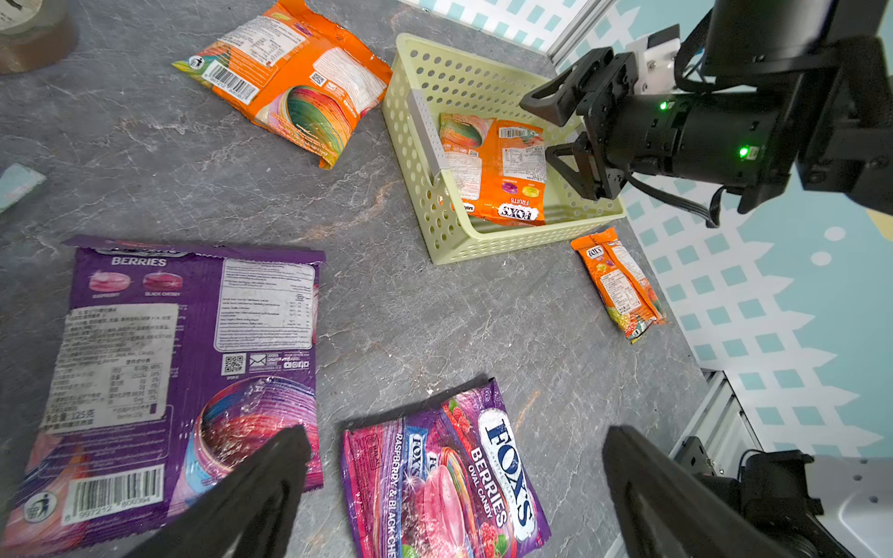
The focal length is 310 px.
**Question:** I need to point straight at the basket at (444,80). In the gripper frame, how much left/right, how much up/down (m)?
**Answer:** 0.007 m left and 0.109 m up

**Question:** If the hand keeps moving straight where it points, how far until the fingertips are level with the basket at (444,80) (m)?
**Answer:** about 0.358 m

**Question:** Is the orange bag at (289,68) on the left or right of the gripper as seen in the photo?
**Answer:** left

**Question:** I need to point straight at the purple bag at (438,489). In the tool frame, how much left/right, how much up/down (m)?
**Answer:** 0.009 m left and 0.151 m down

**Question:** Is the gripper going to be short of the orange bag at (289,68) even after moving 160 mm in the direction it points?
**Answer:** yes

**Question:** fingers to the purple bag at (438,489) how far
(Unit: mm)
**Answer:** about 169 mm

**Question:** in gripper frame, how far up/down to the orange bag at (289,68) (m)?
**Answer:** 0.113 m up

